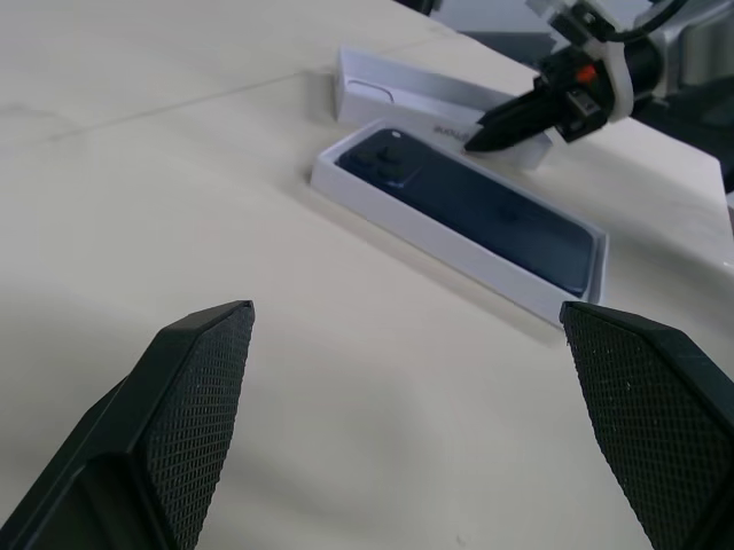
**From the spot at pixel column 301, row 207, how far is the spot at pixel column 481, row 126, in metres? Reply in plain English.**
Measured in 3D, the distance from the spot at pixel column 301, row 207 to the spot at pixel column 481, row 126 is 0.190 metres.

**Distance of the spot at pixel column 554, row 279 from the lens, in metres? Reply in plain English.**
The camera's distance to the spot at pixel column 554, row 279 comes out to 0.242 metres.

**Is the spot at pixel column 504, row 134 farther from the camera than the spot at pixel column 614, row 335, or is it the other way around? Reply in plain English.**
Between the spot at pixel column 614, row 335 and the spot at pixel column 504, row 134, the one that lies farther from the camera is the spot at pixel column 504, row 134.

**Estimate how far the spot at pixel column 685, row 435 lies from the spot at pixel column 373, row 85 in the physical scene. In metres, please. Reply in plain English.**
A straight line from the spot at pixel column 373, row 85 to the spot at pixel column 685, row 435 would be 0.395 metres long.

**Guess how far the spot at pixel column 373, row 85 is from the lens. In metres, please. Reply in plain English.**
The distance from the camera to the spot at pixel column 373, row 85 is 0.404 metres.

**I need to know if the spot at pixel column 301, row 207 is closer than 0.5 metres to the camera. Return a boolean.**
true

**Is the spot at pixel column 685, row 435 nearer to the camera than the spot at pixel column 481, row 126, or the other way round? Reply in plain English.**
Depth-wise, of the spot at pixel column 481, row 126 and the spot at pixel column 685, row 435, the nearer is the spot at pixel column 685, row 435.

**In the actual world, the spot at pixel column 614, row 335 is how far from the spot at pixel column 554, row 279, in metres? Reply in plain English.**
The straight-line distance between the spot at pixel column 614, row 335 and the spot at pixel column 554, row 279 is 0.170 metres.

